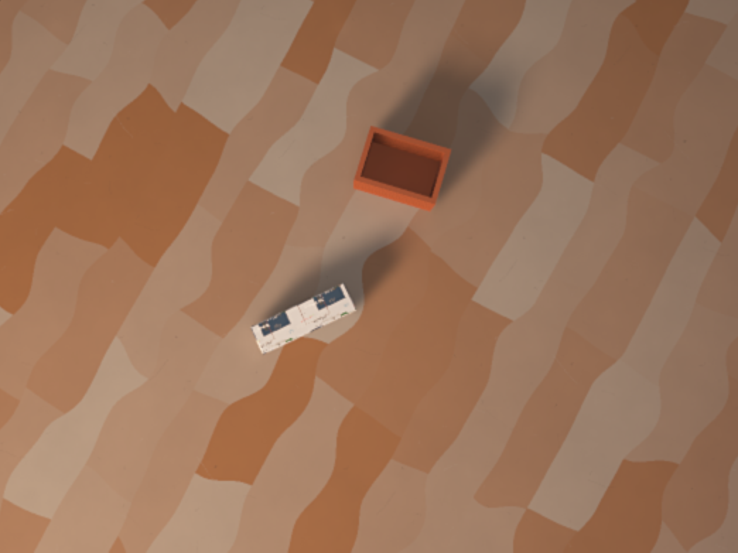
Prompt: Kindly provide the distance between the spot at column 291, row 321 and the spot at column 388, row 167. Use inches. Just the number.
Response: 6.5

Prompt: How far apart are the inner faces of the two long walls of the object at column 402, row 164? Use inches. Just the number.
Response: 1.6

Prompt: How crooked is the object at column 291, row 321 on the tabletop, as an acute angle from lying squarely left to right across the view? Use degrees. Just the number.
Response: 26

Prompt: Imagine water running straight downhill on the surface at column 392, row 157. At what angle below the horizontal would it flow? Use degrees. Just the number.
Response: 1

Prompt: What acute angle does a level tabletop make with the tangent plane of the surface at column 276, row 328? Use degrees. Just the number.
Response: 0

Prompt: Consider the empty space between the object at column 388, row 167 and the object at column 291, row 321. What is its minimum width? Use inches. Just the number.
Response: 3.4

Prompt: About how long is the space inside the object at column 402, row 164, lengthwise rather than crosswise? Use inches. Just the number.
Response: 2.5

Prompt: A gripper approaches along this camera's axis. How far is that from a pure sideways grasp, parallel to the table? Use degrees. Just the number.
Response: 86

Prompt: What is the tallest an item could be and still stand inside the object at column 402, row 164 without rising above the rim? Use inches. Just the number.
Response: 1.4

